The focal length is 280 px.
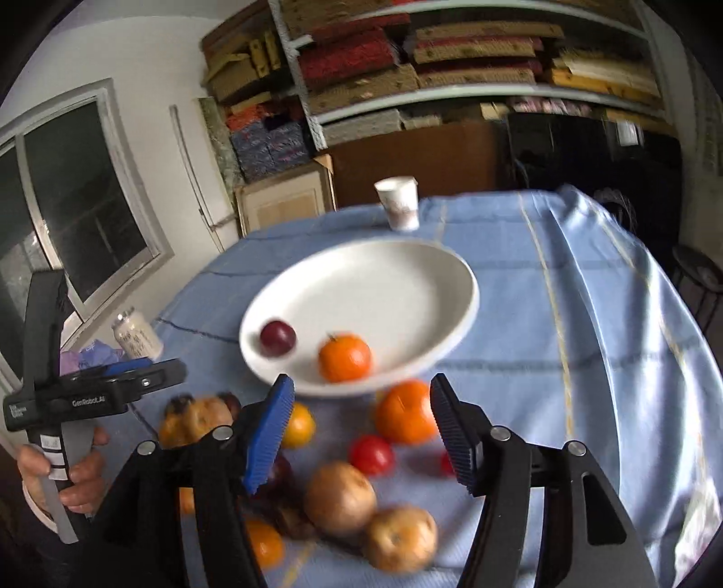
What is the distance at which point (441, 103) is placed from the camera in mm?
1018

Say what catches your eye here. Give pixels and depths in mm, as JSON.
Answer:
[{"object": "white plate", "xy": [371, 290], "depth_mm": 346}, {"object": "dark red plum", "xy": [278, 338], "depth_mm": 262}, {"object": "orange", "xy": [345, 358], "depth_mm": 211}, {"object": "paper cup", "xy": [399, 204], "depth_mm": 455}, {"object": "white jar", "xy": [138, 337], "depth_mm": 323}]

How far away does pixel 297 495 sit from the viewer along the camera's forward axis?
0.490 feet

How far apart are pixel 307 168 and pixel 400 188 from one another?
3.515 feet

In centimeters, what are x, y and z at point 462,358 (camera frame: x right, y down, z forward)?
(8.8, 4.4, 23.3)

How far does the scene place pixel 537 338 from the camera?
0.734ft

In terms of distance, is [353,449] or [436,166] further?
[436,166]

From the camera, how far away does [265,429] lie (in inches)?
3.24

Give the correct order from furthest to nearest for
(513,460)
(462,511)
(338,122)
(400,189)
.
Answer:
(338,122) → (400,189) → (462,511) → (513,460)

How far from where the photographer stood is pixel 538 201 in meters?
0.448

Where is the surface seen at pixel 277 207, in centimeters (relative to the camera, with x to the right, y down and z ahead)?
(-47.6, -55.5, 141.6)

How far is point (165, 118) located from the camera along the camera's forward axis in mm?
966

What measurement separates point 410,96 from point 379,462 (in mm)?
1333

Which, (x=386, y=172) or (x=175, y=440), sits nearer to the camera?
(x=175, y=440)

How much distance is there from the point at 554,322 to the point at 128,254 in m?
1.647

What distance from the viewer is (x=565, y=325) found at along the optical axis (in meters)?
0.220

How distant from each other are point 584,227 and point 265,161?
164.4 cm

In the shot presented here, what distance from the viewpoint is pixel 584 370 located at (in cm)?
17.5
